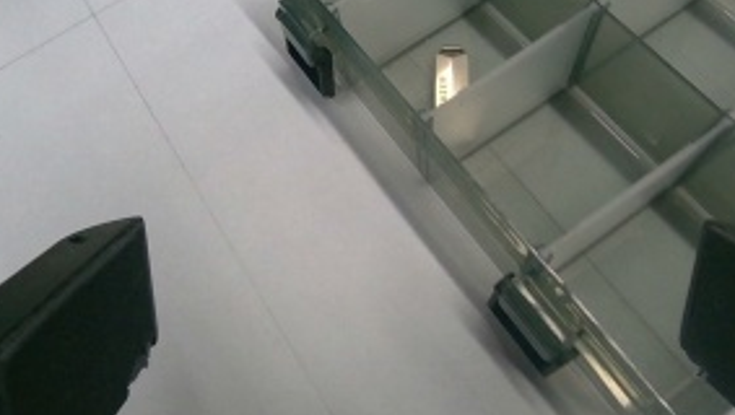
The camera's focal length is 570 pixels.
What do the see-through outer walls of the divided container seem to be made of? Clear plastic or glass.
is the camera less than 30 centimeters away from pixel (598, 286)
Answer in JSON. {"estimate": true}
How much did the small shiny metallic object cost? The photo can't show its price.
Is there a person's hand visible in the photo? No, none is visible.
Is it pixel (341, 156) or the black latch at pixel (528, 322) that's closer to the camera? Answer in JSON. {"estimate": "black latch at pixel (528, 322)"}
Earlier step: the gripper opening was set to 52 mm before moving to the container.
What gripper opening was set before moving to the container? The gripper opening was set to 52 mm.
